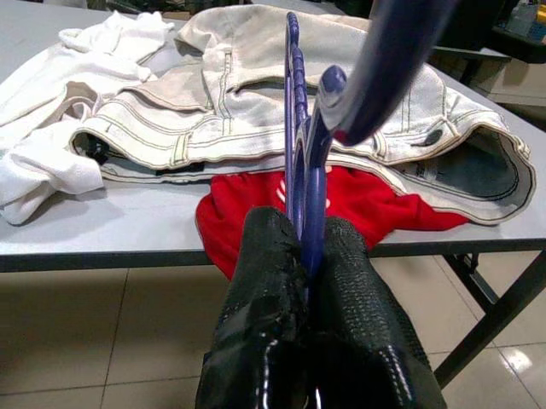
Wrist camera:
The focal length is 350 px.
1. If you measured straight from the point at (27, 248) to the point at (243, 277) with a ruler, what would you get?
8.0 inches
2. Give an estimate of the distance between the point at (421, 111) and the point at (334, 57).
4.2 inches
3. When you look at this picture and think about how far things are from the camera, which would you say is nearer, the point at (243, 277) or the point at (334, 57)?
the point at (243, 277)
